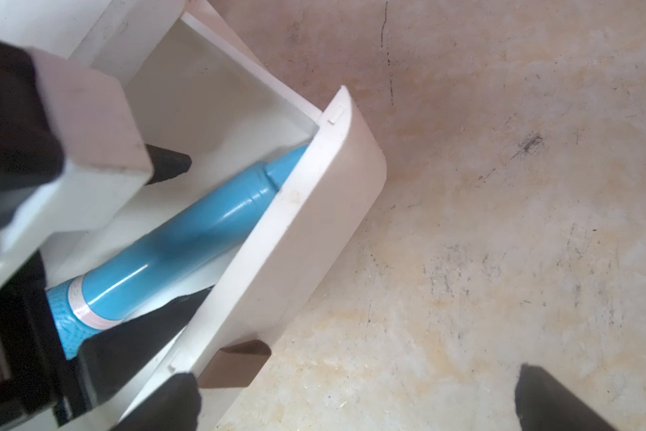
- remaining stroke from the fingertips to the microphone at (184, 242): 113 mm
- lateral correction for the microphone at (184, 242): left
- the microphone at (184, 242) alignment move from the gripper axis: left 107 mm, down 21 mm
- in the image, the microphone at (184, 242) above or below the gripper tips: above
